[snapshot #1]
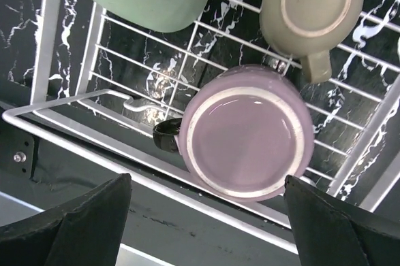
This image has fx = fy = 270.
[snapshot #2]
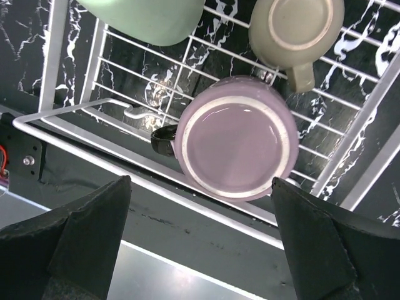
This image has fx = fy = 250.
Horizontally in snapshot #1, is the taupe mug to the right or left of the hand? right
